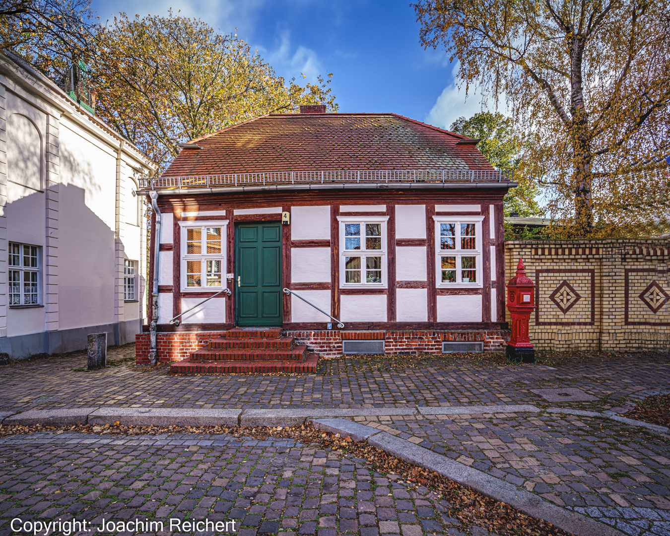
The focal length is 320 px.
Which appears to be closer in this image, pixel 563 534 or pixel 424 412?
pixel 563 534

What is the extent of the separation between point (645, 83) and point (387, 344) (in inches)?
377

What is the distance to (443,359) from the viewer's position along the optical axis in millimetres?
7379

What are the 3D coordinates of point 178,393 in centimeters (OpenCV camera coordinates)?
(-256, 205, 529)

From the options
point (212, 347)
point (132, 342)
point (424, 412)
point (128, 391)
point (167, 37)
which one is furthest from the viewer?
point (167, 37)

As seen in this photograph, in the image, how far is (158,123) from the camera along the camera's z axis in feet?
55.5

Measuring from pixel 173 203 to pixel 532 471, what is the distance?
863cm

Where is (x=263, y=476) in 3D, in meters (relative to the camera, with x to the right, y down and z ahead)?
(-0.67, 1.96, 3.04)

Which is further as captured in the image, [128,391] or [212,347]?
[212,347]

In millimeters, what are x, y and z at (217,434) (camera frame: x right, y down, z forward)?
(-1467, 2072, 4023)

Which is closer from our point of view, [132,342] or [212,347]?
[212,347]

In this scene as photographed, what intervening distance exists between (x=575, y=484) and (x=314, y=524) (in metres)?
2.31

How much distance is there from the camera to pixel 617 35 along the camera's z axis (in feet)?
29.9

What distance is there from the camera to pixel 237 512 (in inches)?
99.0

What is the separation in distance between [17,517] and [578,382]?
24.2 ft

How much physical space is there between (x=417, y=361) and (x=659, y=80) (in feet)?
30.4

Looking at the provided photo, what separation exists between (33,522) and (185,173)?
7.75m

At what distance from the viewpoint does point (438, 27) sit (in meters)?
10.8

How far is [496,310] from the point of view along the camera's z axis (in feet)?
26.1

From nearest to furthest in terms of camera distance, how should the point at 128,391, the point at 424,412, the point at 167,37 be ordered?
the point at 424,412 → the point at 128,391 → the point at 167,37

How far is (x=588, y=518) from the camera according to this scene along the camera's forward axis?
243cm

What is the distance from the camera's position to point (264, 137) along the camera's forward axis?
9984mm

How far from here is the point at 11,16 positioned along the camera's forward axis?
596cm
